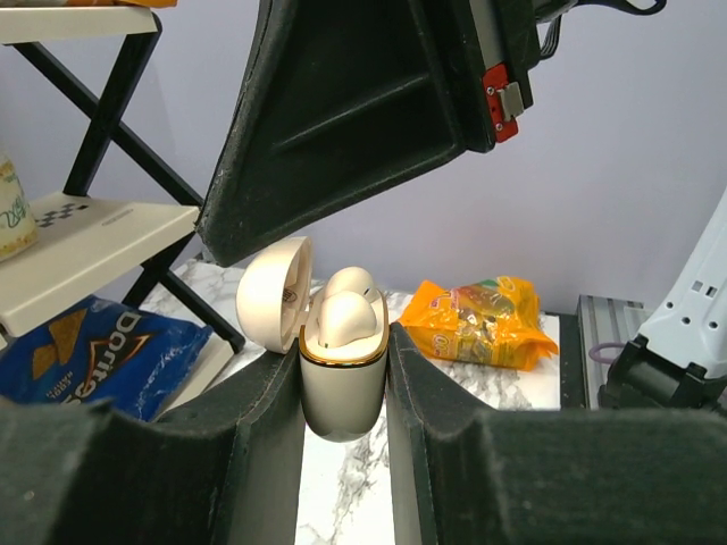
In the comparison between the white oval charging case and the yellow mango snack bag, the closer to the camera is the white oval charging case.
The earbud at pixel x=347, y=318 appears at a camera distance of 109 millimetres.
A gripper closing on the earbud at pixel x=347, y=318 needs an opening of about 15 millimetres.
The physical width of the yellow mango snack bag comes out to 116 millimetres.
